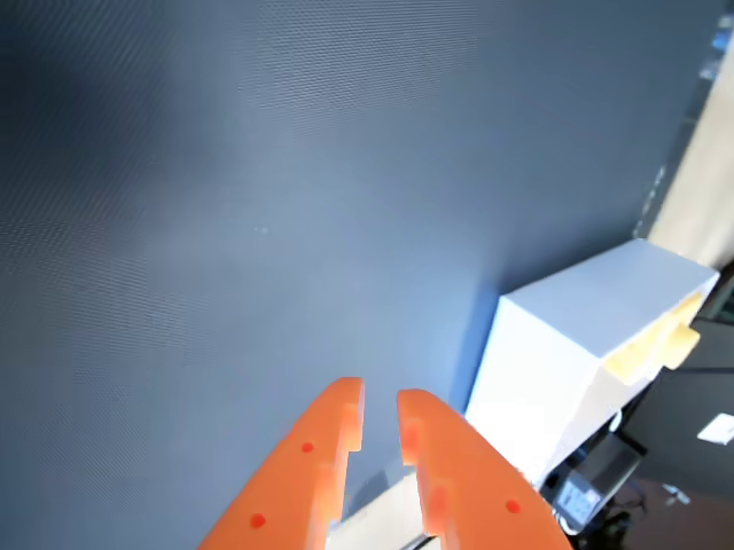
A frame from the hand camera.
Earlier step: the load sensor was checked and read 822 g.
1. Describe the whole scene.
Two orange gripper fingers reach in from the bottom edge over a dark blue-grey surface with a fine texture. A white box-like object with something yellow at one end is on the right. Beyond it are a pale wooden-looking strip and some blurry, dark equipment in the lower right corner.
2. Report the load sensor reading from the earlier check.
The load sensor read 822 g.
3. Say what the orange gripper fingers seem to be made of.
They seem to be made of plastic.
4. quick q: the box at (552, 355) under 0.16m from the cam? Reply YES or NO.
NO
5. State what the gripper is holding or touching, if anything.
Nothing that can be seen.
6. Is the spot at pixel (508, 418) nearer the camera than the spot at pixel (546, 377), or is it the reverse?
spot at pixel (546, 377)
